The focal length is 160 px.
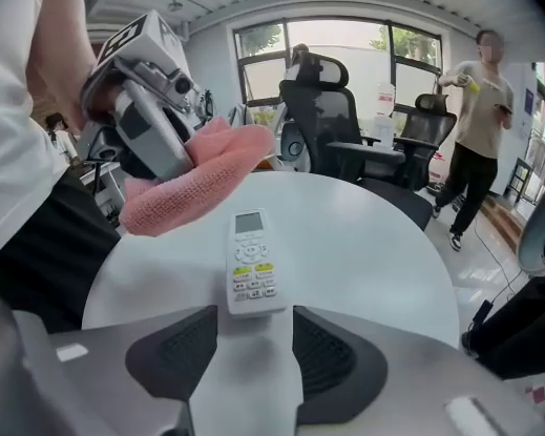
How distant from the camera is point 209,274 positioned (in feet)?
0.529

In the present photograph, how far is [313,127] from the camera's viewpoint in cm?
69.3

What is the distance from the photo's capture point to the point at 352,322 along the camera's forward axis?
0.236 feet

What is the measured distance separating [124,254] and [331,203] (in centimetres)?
35.2

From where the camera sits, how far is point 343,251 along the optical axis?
7.14 inches

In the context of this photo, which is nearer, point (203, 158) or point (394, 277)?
point (203, 158)

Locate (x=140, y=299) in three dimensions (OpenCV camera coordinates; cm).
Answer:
(-14.6, 9.0, 12.8)

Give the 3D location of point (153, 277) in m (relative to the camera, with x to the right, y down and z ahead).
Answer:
(-0.143, 0.072, 0.154)

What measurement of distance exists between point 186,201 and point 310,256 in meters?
0.144

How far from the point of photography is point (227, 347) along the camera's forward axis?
101 mm

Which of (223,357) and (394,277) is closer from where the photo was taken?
(223,357)

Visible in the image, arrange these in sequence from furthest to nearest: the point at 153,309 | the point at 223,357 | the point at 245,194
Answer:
the point at 245,194 > the point at 153,309 > the point at 223,357

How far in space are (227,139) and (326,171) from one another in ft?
2.420

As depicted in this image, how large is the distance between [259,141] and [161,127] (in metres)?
0.072

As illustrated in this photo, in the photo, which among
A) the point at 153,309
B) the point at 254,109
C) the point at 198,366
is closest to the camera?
the point at 198,366

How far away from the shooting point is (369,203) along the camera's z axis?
262 mm

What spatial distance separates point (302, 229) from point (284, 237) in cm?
3.1

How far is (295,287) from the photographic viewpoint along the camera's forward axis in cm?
14.8

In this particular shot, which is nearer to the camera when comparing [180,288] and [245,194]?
[180,288]

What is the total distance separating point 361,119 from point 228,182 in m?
2.893

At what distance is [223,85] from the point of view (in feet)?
7.578

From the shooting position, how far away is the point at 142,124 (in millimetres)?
85

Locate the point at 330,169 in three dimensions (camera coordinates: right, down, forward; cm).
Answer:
(28.9, -24.2, 76.7)
